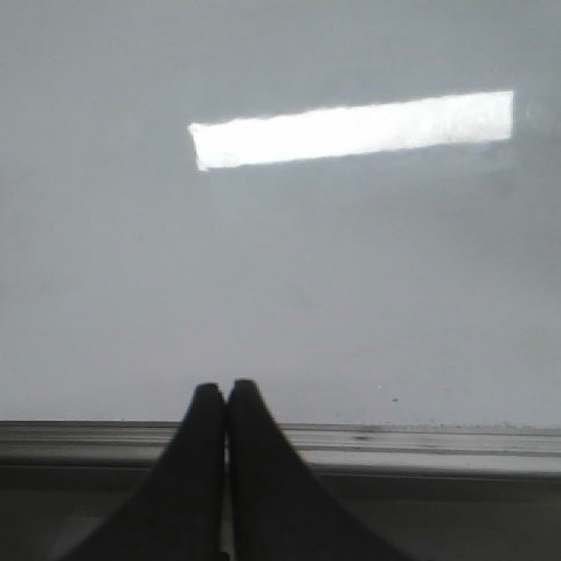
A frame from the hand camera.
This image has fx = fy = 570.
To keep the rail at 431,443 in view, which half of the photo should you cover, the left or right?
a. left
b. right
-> a.
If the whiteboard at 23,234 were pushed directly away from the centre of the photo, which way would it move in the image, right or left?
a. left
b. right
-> a.
